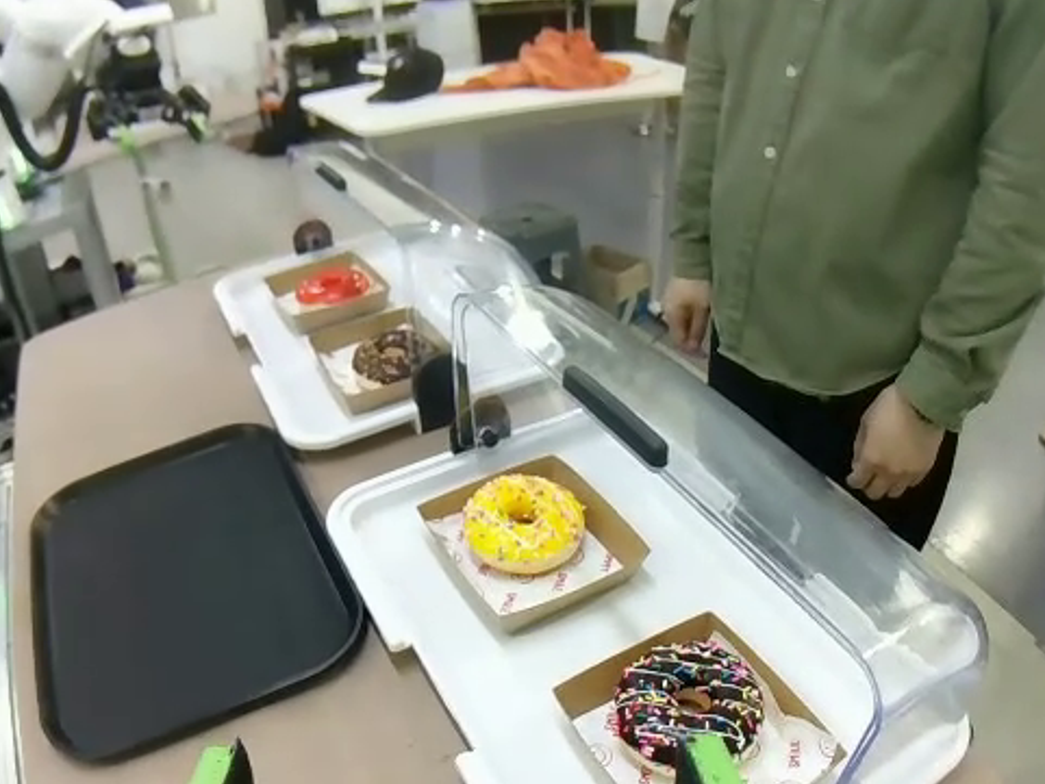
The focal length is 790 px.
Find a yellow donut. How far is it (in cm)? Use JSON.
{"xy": [524, 524], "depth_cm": 61.5}
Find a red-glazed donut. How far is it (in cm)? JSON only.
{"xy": [335, 285], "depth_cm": 93.7}
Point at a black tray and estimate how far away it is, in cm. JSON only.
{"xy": [196, 596], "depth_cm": 60.5}
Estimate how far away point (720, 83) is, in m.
0.721
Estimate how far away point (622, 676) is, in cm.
48.8
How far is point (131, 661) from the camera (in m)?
0.553
